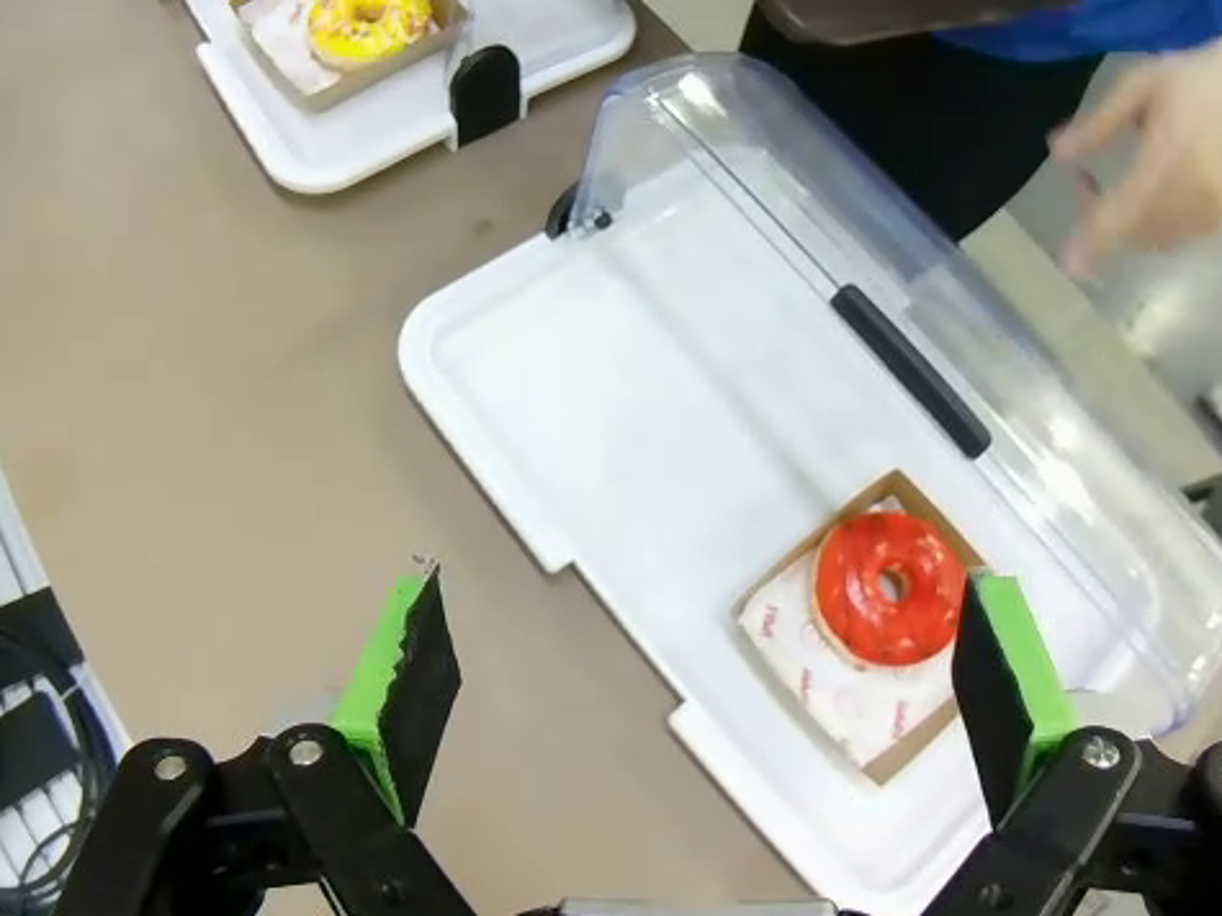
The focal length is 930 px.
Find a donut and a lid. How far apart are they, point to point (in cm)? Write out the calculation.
Donut: at (886, 569), depth ≈ 52.1 cm
Lid: at (716, 119), depth ≈ 45.2 cm
Gap across the image ≈ 26.2 cm
Depth gap = 52.1 - 45.2 = 6.9 cm
Distance = sqrt(gap across the image^2 + depth gap^2) = sqrt(26.2^2 + 6.9^2) = 27.1 cm
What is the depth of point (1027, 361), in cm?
43.1
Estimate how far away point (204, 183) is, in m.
0.582
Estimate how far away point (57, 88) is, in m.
0.592
